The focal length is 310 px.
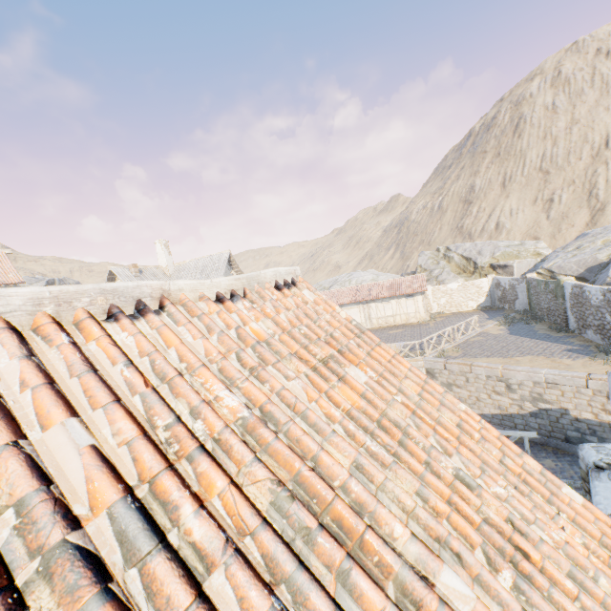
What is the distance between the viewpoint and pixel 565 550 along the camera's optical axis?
87.5 inches

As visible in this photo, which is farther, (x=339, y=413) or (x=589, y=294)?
(x=589, y=294)

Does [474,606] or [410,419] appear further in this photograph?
[410,419]

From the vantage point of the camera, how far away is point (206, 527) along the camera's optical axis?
123 cm

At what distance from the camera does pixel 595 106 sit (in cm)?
5475

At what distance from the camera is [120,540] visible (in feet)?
3.61

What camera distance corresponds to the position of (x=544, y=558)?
6.61 feet

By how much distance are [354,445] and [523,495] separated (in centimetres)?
174

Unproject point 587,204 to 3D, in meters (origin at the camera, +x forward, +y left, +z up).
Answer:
(42.84, -39.56, 14.13)

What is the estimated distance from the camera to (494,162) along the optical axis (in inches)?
2534

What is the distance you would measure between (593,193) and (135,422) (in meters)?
60.9

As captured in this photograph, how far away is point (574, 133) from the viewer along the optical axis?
53.7 metres

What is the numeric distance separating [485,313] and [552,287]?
834 centimetres

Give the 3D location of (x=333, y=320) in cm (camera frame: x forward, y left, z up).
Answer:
(347, -32, -17)

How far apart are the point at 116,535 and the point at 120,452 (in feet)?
1.08

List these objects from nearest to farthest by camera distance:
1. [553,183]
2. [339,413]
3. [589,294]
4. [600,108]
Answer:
[339,413]
[589,294]
[553,183]
[600,108]

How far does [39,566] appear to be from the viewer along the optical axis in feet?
3.17

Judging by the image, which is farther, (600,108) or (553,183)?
(600,108)

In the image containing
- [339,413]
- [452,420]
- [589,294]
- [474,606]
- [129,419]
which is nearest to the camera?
[129,419]

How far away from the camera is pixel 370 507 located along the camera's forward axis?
68.1 inches

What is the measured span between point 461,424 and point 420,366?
1635cm

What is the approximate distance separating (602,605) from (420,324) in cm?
2852

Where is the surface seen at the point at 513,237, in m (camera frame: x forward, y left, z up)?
(48.22, -32.77, 10.77)
